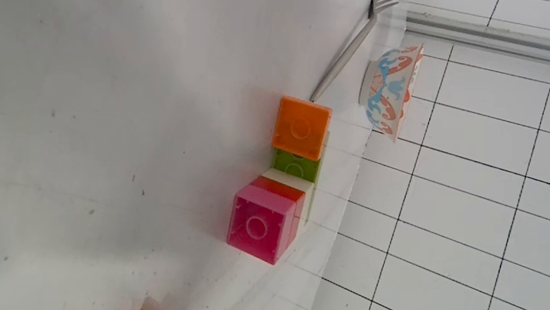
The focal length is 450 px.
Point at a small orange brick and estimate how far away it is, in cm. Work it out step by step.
Position in the image: (304, 119)
Opposite edges: (294, 153), (308, 102)
Apparent size = √((308 − 294)² + (153 − 102)²) = 53 px
Real size ≈ 3.3 cm
Depth = focal length × real size / apparent size = 450 × 3.3 / 53 = 28.0 cm
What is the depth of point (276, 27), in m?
0.251
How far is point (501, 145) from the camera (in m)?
0.786
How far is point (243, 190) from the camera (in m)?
0.274
